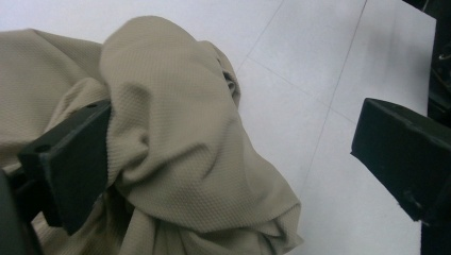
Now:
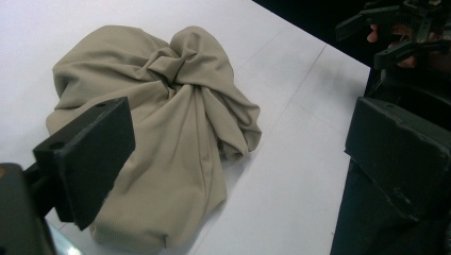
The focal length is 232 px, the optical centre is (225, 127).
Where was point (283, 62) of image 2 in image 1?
[313, 28]
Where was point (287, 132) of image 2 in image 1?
[331, 172]
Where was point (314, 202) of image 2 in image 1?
out of view
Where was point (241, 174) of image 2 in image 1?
out of view
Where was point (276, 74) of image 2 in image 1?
[304, 56]
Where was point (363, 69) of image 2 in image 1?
[426, 23]
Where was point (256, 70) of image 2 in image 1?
[274, 54]
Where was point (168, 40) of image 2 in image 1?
[118, 16]
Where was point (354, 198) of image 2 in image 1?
out of view
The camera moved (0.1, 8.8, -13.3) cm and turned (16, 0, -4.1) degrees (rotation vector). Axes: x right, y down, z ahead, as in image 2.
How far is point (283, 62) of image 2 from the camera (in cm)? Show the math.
Same point in image 1: (313, 28)
Lens distortion: small
Without the rotation = (313, 28) rotated by (-16, 0, 4.1) degrees = (311, 104)
Shift in y = 104 − 62 = 42 px
Pixels from centre = 104 − 127 = -23 px
Depth = (focal length × move down − pixels from centre × move ahead) / shift = (232 × 8.8 − (-23) × (-13.3)) / 42 = (2041.6 − 305.9) / 42 = 1735.7 / 42 = 41.3 cm
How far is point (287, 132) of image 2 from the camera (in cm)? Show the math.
Same point in image 1: (331, 172)
Lens distortion: small
Without the rotation = (331, 172) rotated by (-16, 0, 4.1) degrees = (336, 254)
Shift in y = 254 − 132 = 122 px
Pixels from centre = 254 − 127 = 127 px
Depth = (focal length × move down − pixels from centre × move ahead) / shift = (232 × 8.8 − 127 × (-13.3)) / 122 = (2041.6 − (-1689.1)) / 122 = 3730.7 / 122 = 30.6 cm
